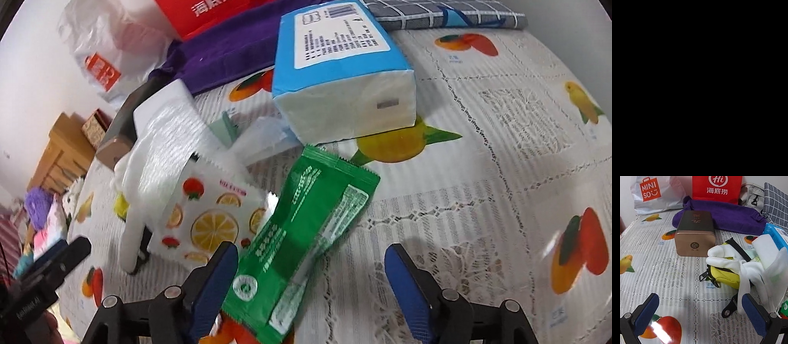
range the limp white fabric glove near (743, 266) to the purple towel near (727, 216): 27.5 cm
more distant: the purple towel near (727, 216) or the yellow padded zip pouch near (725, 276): The purple towel
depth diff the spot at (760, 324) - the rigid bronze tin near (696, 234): -12.0 cm
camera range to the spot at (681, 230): 18.5 cm
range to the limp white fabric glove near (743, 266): 18.5 cm
